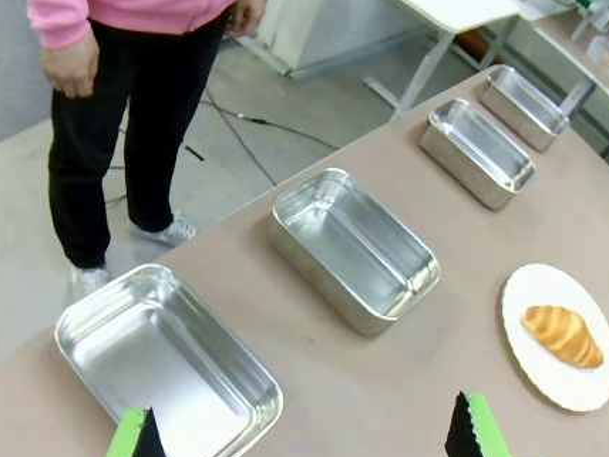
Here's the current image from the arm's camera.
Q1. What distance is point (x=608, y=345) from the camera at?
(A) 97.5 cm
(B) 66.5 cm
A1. B

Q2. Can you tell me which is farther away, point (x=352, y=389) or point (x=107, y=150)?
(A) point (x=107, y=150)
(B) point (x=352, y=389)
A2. A

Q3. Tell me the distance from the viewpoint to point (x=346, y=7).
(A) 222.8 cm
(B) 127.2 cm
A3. A

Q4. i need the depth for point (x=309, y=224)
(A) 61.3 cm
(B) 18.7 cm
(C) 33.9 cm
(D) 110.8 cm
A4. A

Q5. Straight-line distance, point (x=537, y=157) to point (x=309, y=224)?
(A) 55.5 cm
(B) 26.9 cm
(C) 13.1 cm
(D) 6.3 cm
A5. A

